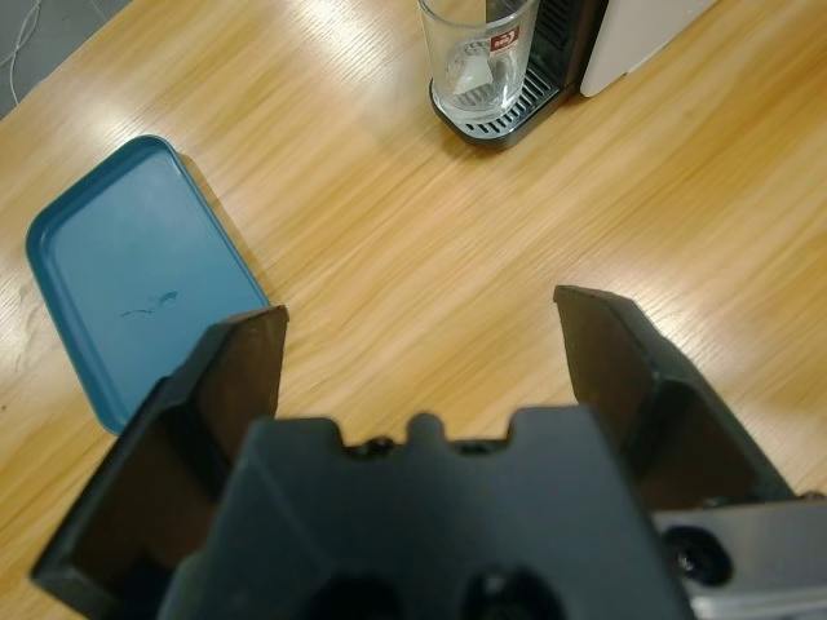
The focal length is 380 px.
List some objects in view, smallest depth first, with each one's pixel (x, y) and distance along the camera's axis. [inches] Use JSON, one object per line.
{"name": "clear glass cup", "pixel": [478, 51], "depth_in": 8.7}
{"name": "black coffee machine", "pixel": [564, 39], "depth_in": 9.7}
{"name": "blue tray", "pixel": [131, 265], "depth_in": 13.4}
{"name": "white cable", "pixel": [29, 25], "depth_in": 58.3}

